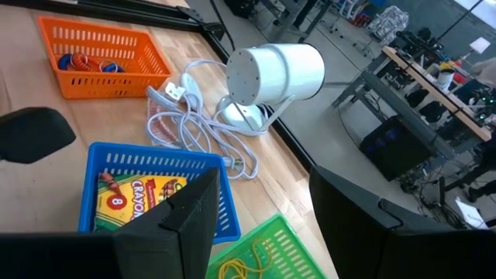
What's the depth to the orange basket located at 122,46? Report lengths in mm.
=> roughly 419 millimeters
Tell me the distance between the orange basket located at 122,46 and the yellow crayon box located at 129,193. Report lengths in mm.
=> roughly 275 millimeters
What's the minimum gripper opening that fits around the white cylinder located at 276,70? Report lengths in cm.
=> roughly 9.4 centimeters
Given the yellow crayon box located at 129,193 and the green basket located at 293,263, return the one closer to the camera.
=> the yellow crayon box
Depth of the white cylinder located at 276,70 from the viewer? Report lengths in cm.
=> roughly 38.7 centimeters
